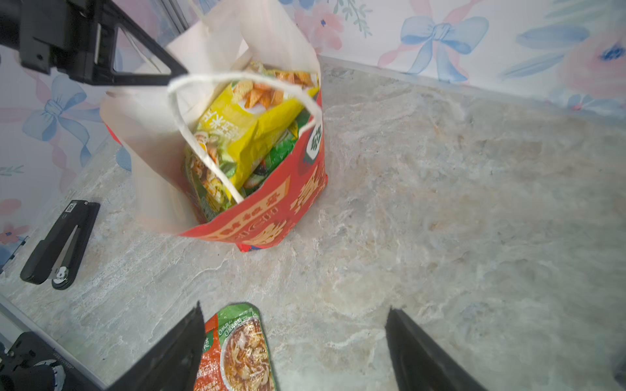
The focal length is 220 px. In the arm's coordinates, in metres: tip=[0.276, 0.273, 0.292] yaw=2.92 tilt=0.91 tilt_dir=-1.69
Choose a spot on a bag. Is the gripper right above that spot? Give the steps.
Bag: pixel (246, 29)
Where the gripper would land: (315, 309)
Offset right in the picture ≈ -0.056 m
Offset up in the picture ≈ 0.264 m
Picture right, in the arm's axes = (cos(yaw), sin(yaw)) = (cos(2.92), sin(2.92)) = (-0.976, 0.220)
Picture up, in the arm's axes = (-sin(yaw), cos(yaw)) = (-0.220, -0.976)
Move = offset right × picture right + offset up × picture up = -0.056 × (-0.976, 0.220) + 0.264 × (-0.220, -0.976) = (-0.003, -0.270) m
Target = tip + move = (0.276, 0.273) + (-0.003, -0.270) = (0.273, 0.003) m
Distance to move = √((-0.003)² + (-0.270)²) = 0.270 m
Lined up (within 0.02 m)? 0.270 ≥ 0.02, so no
